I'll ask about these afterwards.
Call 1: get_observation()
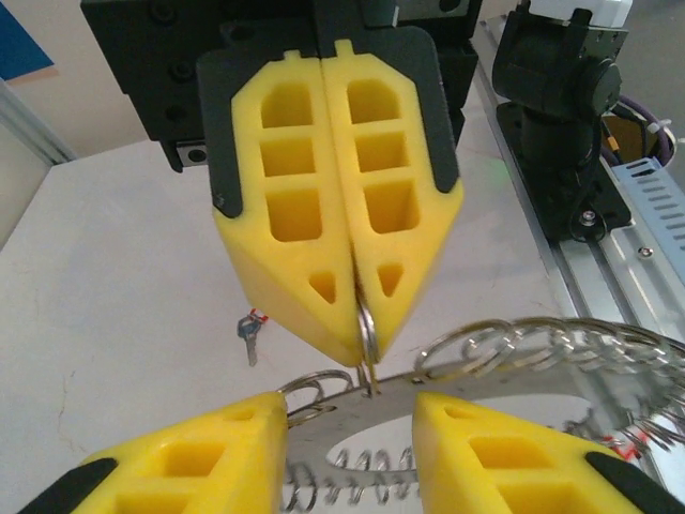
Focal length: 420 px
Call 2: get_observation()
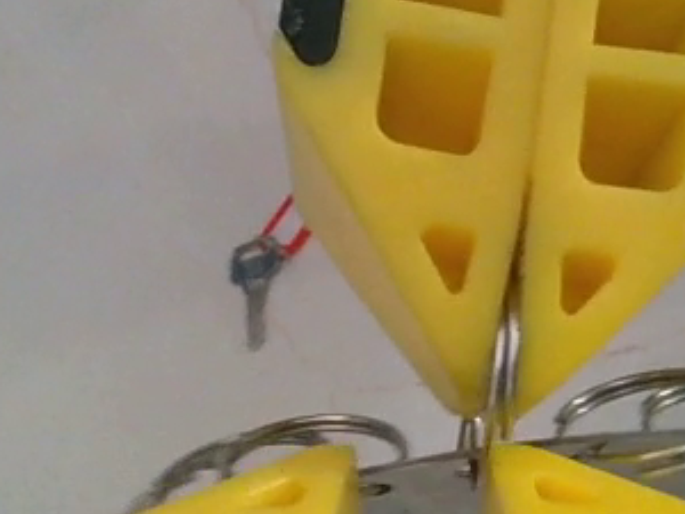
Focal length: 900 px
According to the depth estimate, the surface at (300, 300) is 38 cm from the camera.
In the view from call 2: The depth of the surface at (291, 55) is 9 cm.
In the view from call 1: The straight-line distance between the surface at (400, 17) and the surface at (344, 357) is 9 cm.
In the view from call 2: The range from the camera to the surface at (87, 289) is 43 cm.
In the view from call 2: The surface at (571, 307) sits 9 cm from the camera.
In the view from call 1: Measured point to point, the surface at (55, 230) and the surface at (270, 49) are 66 cm apart.
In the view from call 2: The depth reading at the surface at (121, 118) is 49 cm.
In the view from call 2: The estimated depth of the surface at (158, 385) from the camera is 39 cm.
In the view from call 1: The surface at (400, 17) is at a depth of 12 cm.
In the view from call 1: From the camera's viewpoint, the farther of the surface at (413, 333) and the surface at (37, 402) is the surface at (37, 402).
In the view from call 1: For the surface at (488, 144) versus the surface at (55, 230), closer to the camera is the surface at (488, 144).
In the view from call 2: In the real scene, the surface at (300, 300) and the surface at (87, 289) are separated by 11 cm, point to point.
